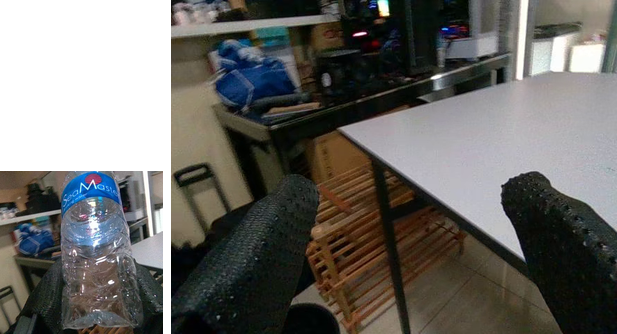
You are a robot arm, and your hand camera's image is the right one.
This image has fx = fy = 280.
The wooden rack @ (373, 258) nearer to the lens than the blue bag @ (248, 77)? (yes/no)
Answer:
yes
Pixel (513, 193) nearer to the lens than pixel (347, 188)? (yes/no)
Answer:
yes
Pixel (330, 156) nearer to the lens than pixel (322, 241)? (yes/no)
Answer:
no
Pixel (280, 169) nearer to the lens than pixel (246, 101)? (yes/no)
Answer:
yes
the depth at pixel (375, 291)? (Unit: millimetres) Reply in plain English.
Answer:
From the lens, pixel (375, 291) is about 954 mm away.
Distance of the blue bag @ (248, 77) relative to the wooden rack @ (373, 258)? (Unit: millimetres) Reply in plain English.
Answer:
Straight-line distance, the wooden rack @ (373, 258) to the blue bag @ (248, 77): 771 mm.
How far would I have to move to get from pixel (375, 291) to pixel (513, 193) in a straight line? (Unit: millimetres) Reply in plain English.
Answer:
The real-world distance between pixel (375, 291) and pixel (513, 193) is approximately 962 mm.
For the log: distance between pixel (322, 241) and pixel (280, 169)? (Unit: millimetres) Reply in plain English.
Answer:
Pixel (322, 241) and pixel (280, 169) are 279 mm apart.
